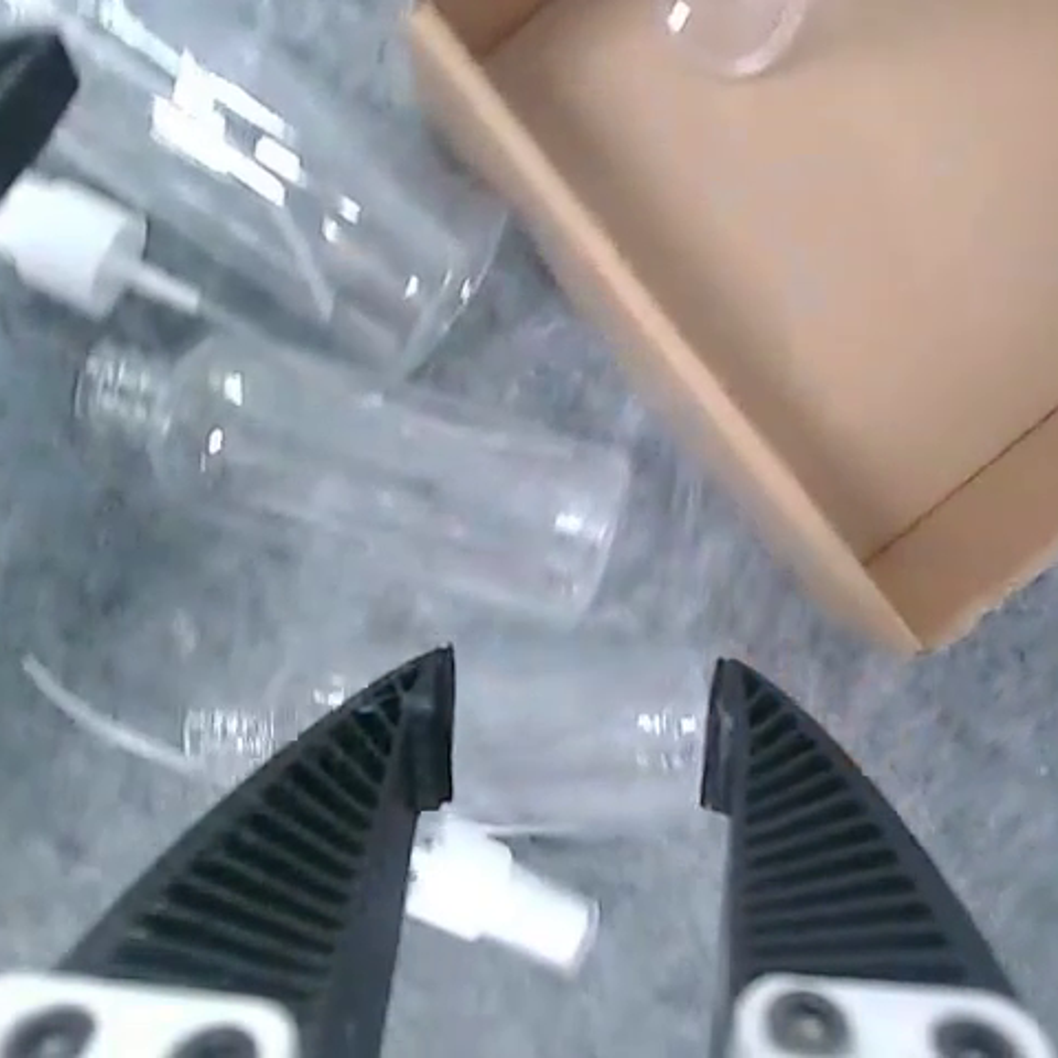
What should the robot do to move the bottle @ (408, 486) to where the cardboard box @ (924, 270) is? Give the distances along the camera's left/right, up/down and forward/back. 13.0 cm to the right; 5.5 cm up; 1.0 cm forward
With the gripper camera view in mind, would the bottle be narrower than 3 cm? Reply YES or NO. NO
